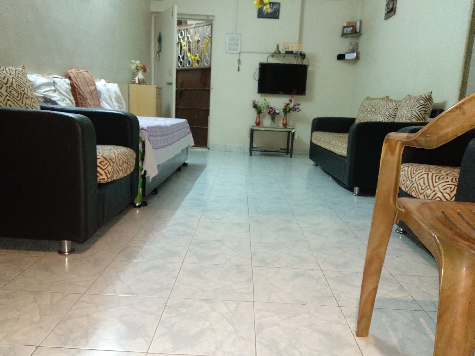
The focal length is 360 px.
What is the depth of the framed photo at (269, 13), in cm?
539.6
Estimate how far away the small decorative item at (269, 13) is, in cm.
539.6
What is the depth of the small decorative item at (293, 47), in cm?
545.3
